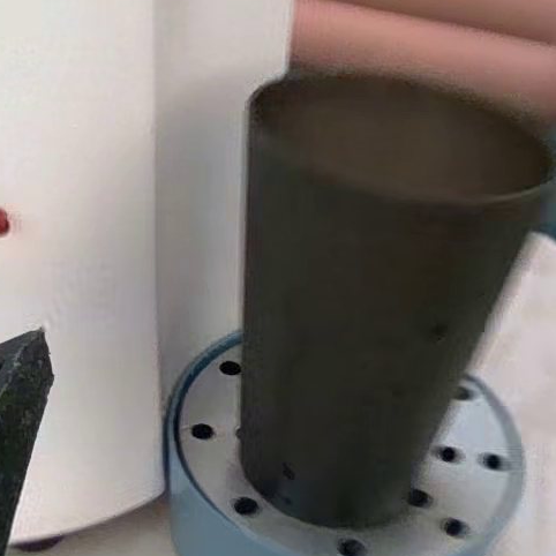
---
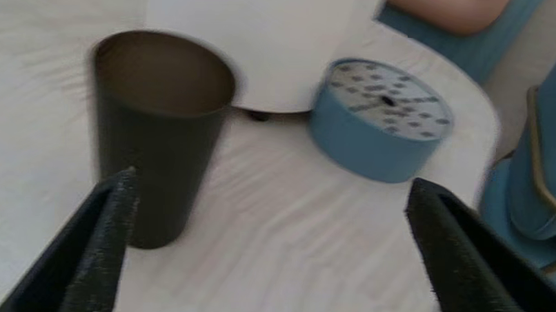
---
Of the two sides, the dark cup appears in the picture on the left.
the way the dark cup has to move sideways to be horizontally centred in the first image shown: left.
